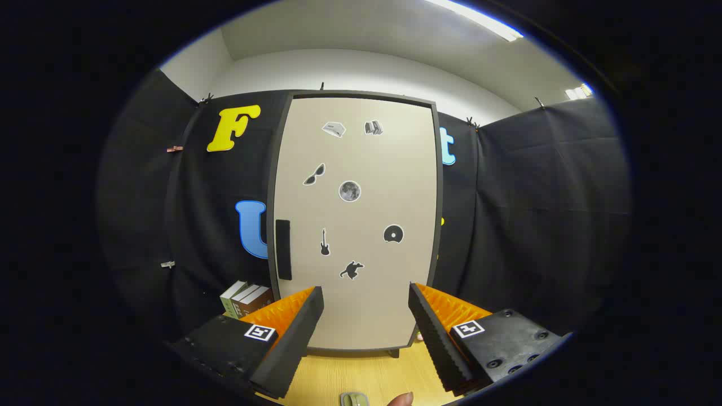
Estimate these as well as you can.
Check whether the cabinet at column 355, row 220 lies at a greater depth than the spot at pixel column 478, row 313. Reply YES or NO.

YES

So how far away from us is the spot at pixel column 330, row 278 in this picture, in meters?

0.370 m

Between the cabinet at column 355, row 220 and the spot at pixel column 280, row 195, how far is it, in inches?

6.6 in

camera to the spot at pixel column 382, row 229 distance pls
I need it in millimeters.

383 mm

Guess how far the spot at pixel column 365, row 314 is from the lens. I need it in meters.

0.382 m

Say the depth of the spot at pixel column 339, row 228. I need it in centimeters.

37.2 cm

